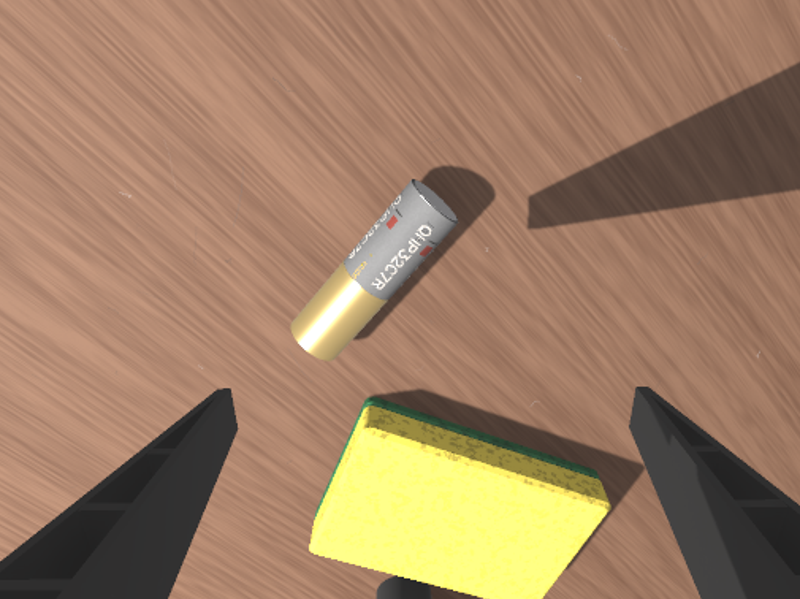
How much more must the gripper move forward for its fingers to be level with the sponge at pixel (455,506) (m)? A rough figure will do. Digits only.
0.08

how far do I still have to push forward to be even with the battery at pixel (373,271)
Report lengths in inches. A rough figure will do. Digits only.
3

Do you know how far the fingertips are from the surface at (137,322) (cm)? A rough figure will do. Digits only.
15

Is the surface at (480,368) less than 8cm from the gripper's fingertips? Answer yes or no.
No.

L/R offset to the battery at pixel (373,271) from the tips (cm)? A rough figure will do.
left by 2

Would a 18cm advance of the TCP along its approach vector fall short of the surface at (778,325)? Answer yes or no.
No.

